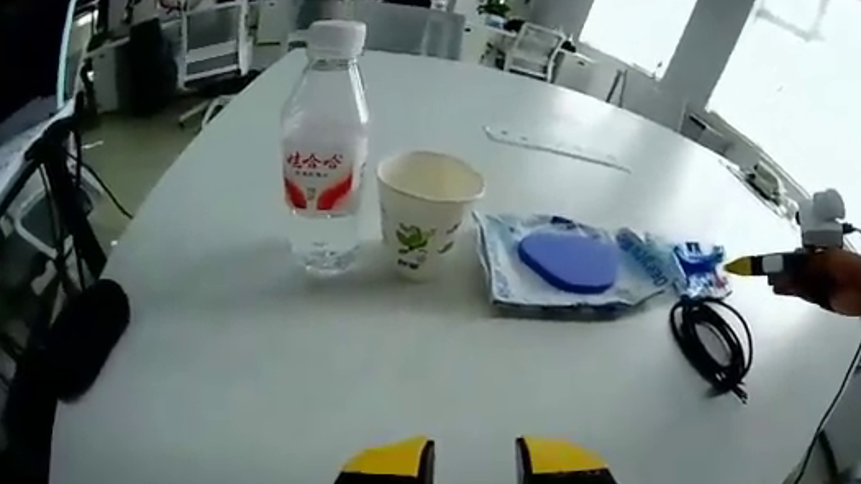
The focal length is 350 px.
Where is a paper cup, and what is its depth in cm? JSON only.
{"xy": [425, 210], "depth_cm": 21.1}
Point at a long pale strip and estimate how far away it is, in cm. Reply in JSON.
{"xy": [556, 148], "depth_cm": 54.2}
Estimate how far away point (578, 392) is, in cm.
23.3
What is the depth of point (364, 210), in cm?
30.6
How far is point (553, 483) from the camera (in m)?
0.07
